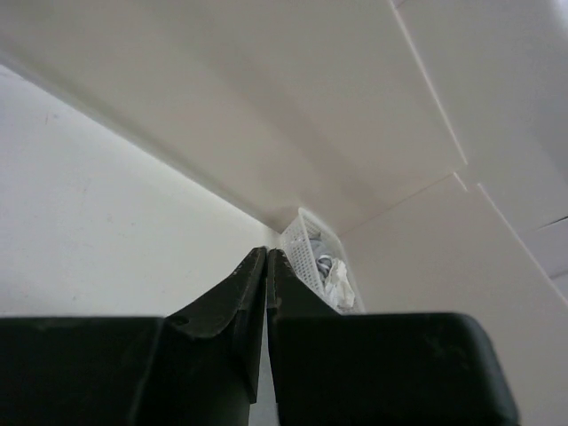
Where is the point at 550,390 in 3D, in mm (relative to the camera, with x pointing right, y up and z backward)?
(547, -345, -687)

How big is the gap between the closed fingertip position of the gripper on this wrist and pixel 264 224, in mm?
853

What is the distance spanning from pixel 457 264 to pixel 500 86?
43.5cm

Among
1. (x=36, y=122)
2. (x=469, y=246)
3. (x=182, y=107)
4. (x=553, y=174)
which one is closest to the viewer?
(x=36, y=122)

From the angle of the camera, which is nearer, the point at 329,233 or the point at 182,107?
the point at 182,107

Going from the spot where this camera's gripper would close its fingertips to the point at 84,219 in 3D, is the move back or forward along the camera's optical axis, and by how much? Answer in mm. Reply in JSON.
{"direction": "forward", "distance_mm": 372}

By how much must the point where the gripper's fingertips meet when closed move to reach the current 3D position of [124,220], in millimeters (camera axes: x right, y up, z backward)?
(-254, 12, -434)

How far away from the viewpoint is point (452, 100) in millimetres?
781

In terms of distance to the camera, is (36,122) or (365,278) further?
(365,278)

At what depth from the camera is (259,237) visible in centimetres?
93.5

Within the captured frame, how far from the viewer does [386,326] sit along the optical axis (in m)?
0.033

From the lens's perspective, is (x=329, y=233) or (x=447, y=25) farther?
(x=329, y=233)

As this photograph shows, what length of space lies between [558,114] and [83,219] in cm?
107.0

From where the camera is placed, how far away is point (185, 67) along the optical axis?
0.623 meters

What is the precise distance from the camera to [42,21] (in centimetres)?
53.2

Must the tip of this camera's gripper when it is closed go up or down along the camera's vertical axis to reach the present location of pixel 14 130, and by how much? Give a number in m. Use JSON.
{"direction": "up", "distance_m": 0.146}

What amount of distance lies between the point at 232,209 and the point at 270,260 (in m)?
0.779

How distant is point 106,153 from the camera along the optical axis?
24.75 inches

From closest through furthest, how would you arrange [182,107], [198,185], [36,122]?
1. [36,122]
2. [182,107]
3. [198,185]

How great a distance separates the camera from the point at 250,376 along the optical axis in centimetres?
6.7

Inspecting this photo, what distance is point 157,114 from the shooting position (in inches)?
27.21

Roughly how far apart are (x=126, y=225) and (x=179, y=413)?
1.955ft

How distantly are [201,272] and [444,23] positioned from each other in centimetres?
66.0

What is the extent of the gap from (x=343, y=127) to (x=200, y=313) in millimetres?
765

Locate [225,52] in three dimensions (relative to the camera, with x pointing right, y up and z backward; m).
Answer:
(-0.092, 0.293, -0.611)

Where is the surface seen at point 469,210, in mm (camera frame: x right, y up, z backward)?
(514, 19, -921)

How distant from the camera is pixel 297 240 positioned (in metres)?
0.956
